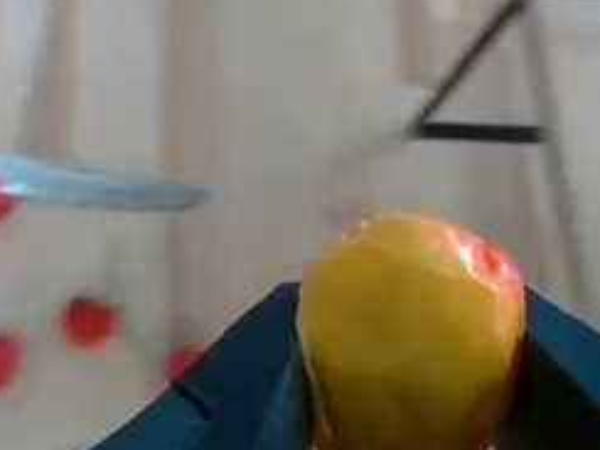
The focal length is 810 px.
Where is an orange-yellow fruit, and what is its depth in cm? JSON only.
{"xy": [409, 293], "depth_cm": 8.8}
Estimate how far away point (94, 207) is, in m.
0.425
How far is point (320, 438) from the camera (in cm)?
9.3
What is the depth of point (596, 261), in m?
0.313
